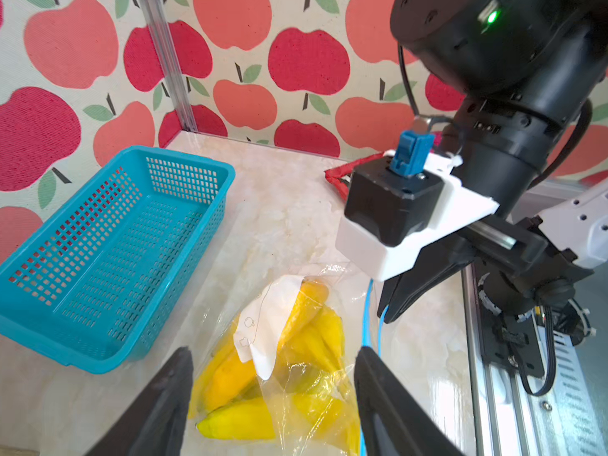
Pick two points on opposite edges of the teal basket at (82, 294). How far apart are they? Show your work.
Physical size ~ 36.1 cm
Edge pixels: (44, 354), (158, 148)
Size in pixels = sqrt((158 - 44)**2 + (354 - 148)**2) = 235 px
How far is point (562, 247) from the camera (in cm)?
30.7
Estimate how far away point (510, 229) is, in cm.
14.8
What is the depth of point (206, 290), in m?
0.484
